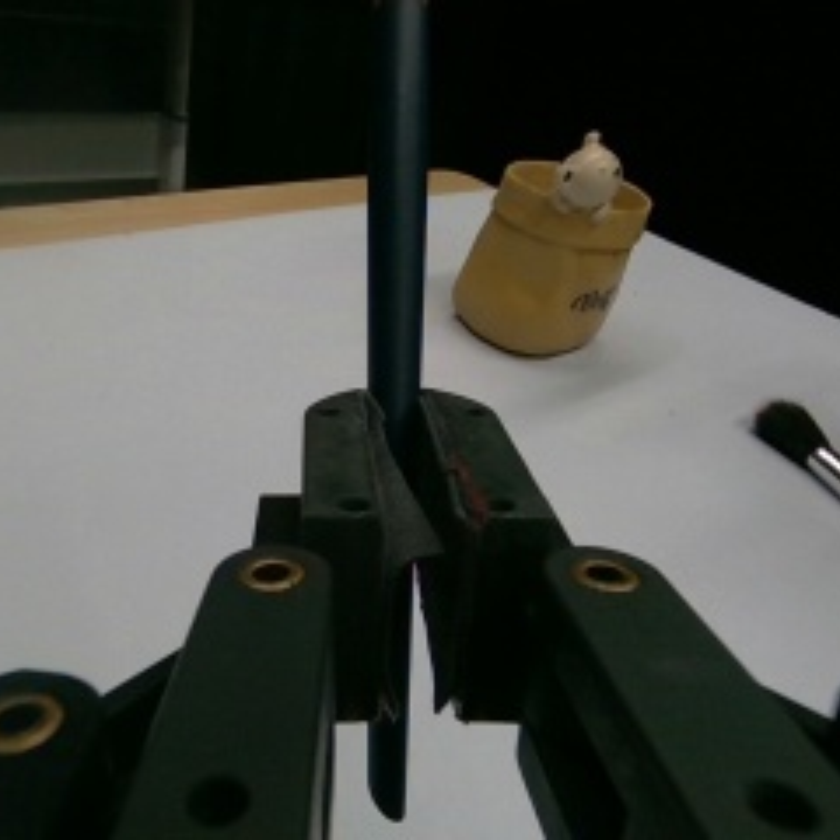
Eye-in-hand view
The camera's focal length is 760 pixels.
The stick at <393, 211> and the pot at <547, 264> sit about 290 millimeters from each other.
